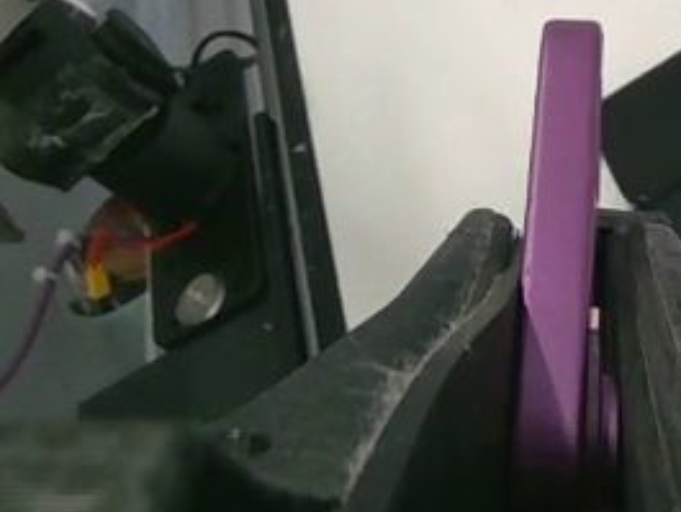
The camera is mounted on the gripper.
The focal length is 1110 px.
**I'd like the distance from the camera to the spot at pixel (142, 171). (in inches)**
24.6 in

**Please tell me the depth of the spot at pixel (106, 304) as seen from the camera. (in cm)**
67.5 cm

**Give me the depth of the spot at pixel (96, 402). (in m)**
0.639 m

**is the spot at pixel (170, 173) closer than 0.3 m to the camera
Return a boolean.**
false

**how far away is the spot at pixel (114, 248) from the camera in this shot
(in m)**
0.675 m

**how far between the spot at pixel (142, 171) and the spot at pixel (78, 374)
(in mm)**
122 mm

